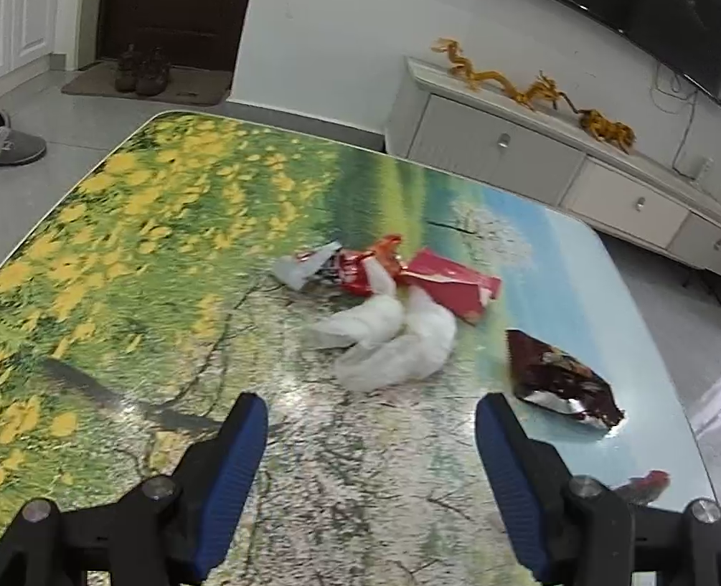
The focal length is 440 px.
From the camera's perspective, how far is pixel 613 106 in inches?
56.46

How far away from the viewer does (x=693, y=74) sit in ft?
4.039

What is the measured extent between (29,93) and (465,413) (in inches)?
84.89

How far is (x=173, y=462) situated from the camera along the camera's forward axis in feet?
0.636

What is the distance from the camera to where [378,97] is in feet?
4.896

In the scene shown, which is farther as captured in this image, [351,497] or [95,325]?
[95,325]

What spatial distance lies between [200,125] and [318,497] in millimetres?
425

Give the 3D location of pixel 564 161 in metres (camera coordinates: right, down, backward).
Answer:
(0.681, -0.442, -1.318)

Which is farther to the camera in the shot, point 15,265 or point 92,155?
point 92,155

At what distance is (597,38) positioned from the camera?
4.126ft

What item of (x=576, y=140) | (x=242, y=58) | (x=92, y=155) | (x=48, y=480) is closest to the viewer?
(x=48, y=480)

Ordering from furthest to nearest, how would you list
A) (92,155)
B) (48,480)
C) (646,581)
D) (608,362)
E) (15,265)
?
(92,155), (608,362), (15,265), (646,581), (48,480)

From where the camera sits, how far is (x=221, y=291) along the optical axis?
28.8 cm

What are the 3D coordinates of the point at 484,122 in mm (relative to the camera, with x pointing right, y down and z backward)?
(378, -522, -1240)

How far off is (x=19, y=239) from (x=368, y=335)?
1045 mm

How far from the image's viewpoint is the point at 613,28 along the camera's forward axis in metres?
1.176

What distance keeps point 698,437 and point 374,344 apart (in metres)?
1.281

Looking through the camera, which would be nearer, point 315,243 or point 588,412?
point 588,412

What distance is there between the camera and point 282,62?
1.413m

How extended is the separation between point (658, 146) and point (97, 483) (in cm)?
210.0

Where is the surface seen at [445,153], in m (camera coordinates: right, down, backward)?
(0.265, -0.437, -1.320)

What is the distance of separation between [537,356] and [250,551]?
0.213 m

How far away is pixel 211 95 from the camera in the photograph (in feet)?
5.564
